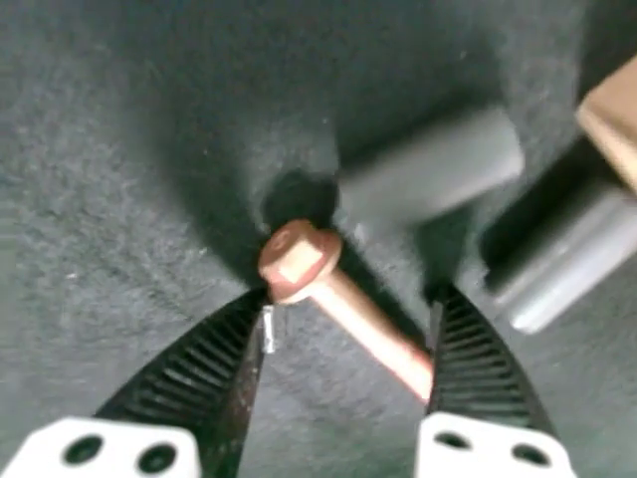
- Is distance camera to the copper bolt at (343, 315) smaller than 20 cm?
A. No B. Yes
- B.
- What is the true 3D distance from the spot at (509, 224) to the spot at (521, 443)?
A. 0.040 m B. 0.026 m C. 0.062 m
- A.
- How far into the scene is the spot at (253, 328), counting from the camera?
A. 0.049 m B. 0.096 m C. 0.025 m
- B.
